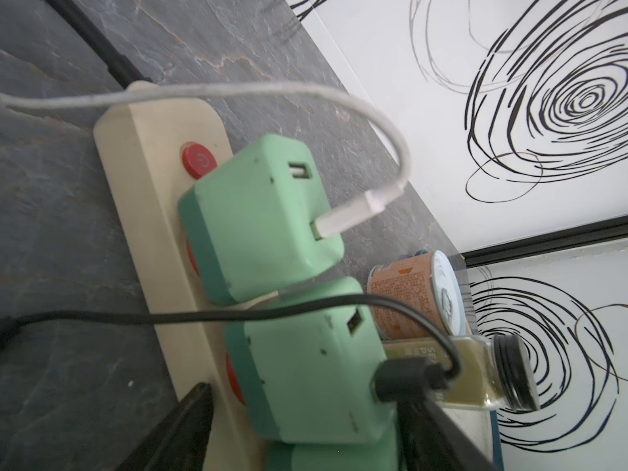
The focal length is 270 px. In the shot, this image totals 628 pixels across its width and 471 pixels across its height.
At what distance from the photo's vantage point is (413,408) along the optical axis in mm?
81

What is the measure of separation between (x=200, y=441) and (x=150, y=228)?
0.224 feet

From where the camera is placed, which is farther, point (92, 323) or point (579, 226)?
point (579, 226)

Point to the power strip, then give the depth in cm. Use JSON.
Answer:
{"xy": [147, 160], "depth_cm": 9.3}

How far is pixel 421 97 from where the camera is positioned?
399mm

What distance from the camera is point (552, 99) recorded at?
387 mm

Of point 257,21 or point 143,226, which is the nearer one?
point 143,226

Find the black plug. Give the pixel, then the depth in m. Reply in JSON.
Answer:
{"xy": [407, 378], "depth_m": 0.073}

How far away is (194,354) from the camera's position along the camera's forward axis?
0.096 meters

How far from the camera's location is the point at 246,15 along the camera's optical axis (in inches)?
8.71

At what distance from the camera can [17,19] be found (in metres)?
0.101

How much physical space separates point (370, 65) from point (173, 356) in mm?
394

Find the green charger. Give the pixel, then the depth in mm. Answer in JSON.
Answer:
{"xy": [298, 370], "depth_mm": 76}

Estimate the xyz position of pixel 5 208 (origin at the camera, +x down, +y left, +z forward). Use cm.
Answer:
(-0.8, 10.2, 8.6)

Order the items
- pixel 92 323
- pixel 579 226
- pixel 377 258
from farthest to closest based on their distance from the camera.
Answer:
pixel 579 226 → pixel 377 258 → pixel 92 323

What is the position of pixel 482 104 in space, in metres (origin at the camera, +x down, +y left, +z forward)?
(-0.177, -0.242, 0.400)

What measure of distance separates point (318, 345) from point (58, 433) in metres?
0.089

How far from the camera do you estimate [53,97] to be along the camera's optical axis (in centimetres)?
10.4

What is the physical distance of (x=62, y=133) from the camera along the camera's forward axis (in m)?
0.103

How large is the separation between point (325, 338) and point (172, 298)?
5.9 cm
